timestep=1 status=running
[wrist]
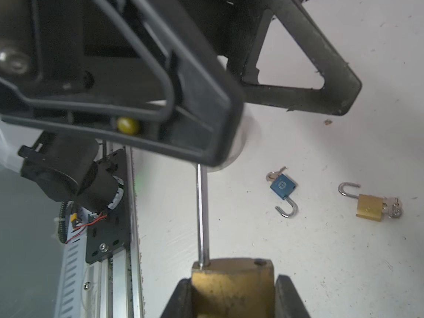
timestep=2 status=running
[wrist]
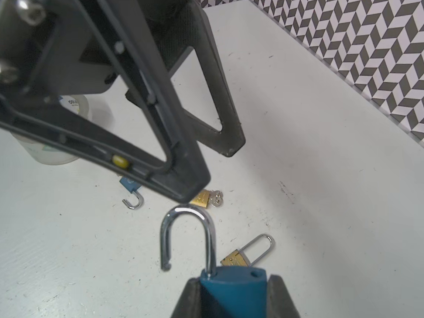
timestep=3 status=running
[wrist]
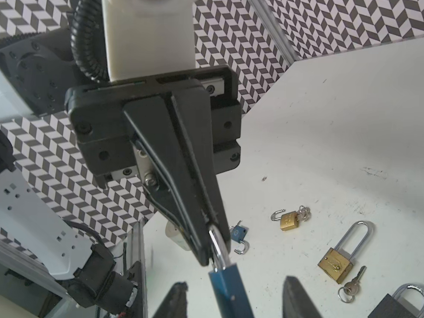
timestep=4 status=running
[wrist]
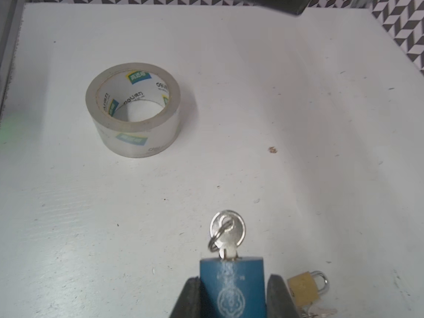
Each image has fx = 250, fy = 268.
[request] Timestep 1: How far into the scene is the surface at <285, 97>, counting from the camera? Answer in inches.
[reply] 4.3
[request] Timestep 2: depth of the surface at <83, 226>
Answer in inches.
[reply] 13.2
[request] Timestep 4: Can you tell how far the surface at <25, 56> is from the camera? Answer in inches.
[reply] 14.6
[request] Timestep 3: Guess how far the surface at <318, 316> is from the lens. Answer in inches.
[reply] 2.8
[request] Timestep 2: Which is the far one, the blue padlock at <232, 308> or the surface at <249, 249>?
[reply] surface at <249, 249>
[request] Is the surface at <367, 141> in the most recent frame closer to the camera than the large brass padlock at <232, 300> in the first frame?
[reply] No
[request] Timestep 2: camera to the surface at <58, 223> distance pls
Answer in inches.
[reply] 13.3
